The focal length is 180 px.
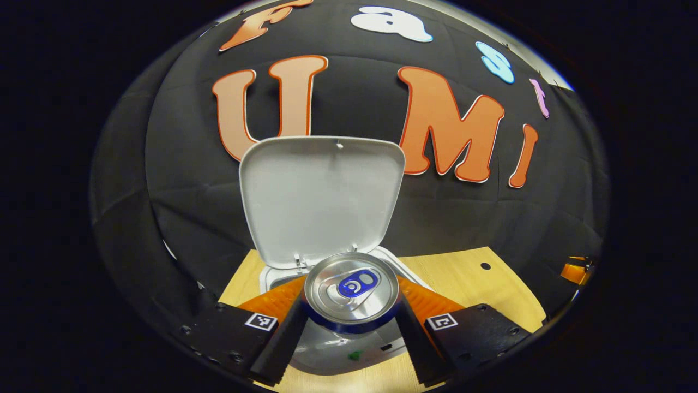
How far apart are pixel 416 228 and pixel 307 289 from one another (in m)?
0.527

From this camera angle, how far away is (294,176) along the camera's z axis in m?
0.176

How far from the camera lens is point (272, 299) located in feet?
0.274

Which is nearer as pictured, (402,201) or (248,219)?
(248,219)

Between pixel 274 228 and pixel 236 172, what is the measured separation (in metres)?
0.349

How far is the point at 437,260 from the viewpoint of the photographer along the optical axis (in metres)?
0.651

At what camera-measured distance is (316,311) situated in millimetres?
83

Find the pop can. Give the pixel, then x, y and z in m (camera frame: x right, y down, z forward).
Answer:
[351, 289], at (0.002, 0.064, 0.095)

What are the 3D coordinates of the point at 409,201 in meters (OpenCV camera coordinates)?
(0.174, 0.007, 0.476)

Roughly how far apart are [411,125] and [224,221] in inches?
25.96

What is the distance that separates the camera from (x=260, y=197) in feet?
0.555

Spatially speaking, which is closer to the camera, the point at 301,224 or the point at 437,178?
the point at 301,224

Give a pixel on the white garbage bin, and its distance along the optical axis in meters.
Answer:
(402,271), 0.251 meters

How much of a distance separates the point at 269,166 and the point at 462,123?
44.9 centimetres

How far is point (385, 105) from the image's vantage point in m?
0.327

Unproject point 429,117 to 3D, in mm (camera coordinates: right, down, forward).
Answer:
(190, -220, 333)

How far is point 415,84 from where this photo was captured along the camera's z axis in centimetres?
29.0

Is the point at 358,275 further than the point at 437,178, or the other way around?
the point at 437,178

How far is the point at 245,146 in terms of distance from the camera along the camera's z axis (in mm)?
371
